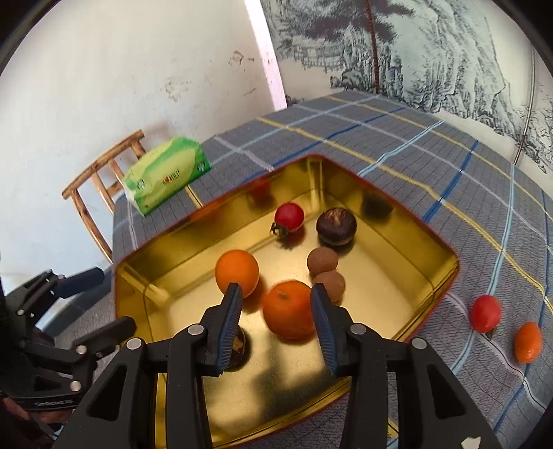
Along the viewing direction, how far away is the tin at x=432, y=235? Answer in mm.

121

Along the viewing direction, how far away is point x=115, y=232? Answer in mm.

278

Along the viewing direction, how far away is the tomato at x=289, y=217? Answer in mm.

192

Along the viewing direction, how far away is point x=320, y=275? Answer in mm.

153

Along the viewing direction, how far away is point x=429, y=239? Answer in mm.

126

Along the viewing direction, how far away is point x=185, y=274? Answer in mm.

203

